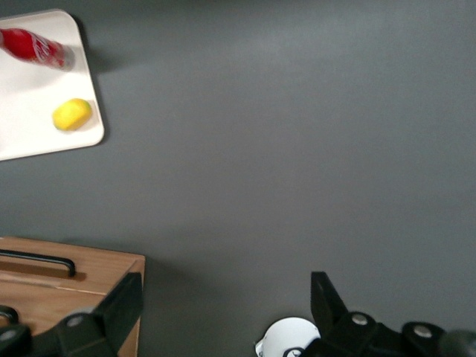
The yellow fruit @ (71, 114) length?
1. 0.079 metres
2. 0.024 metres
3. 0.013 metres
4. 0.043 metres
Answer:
1
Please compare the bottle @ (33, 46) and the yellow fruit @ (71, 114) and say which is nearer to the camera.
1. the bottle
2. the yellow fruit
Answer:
1
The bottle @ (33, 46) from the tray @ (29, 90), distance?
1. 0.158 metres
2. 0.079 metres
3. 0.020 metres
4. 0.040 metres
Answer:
1
